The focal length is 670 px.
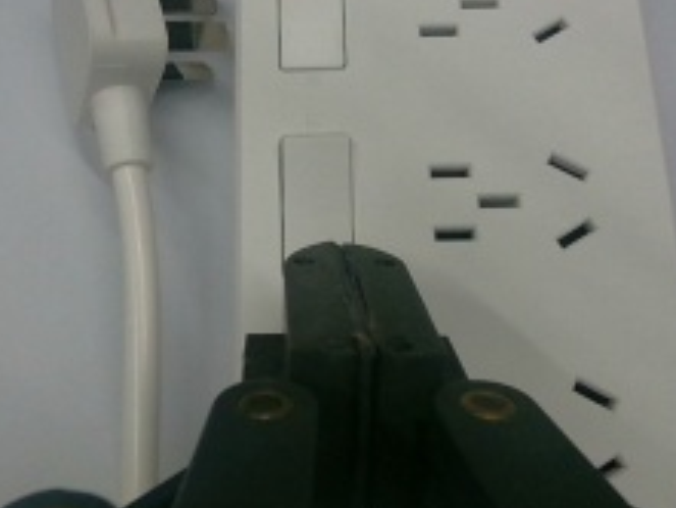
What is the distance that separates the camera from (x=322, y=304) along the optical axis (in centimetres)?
8.3

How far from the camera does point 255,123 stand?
136mm

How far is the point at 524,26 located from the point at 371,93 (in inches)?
1.41

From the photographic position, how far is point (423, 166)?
0.442ft

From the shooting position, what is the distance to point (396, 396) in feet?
0.242

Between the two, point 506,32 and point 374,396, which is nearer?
point 374,396

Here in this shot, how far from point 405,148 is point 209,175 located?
1.97 inches

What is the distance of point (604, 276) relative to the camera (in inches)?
5.14

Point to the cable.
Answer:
[139,307]

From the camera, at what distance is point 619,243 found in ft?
0.434

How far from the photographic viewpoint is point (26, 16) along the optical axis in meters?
0.167

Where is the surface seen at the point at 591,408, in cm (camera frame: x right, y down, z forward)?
(4.6, 2.8, 12.4)

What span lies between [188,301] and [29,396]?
0.042 m

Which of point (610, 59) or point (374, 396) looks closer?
point (374, 396)

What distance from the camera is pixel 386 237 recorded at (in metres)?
0.131

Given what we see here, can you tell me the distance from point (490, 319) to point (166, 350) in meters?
0.071

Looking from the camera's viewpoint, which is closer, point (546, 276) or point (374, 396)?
point (374, 396)

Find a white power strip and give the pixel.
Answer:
[490,93]

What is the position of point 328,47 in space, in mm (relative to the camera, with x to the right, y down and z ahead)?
(-2, -43, 140)
